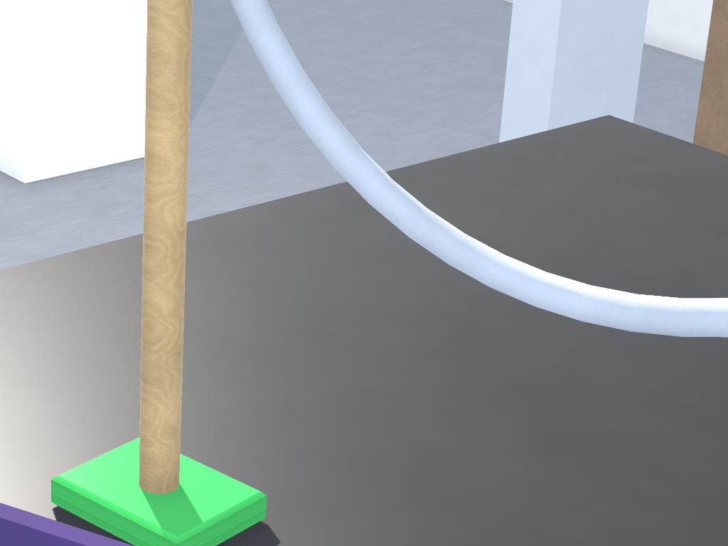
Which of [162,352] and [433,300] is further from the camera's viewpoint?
[433,300]

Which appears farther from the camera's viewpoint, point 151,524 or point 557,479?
point 557,479

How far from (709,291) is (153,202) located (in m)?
0.444

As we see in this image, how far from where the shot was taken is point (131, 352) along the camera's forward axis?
91.9 cm

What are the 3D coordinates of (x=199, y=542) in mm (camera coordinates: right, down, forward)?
(-68, 112, 737)

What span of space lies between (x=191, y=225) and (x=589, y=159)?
1.041ft

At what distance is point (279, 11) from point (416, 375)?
11.160 feet

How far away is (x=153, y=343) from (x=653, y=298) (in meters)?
0.237

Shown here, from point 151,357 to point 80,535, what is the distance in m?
0.213

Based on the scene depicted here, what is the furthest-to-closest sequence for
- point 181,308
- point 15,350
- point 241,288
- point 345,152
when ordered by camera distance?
1. point 241,288
2. point 15,350
3. point 181,308
4. point 345,152

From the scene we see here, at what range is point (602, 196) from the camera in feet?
3.890

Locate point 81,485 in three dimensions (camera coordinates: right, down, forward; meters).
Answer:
(-0.121, 0.091, 0.760)

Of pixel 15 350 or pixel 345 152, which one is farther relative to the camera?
pixel 15 350

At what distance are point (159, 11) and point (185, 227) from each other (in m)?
0.091

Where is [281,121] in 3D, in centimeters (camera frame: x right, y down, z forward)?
(-16.1, -29.4, 345.3)

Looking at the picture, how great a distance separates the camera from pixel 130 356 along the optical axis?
91.4 centimetres

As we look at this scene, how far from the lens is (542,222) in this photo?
1133 mm

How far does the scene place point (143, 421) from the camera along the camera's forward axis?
74.8cm

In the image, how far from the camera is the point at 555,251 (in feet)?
3.571

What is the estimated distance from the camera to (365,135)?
11.185 ft

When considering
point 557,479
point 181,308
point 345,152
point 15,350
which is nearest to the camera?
point 345,152

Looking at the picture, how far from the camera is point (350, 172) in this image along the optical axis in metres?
0.642

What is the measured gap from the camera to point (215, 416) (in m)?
0.859
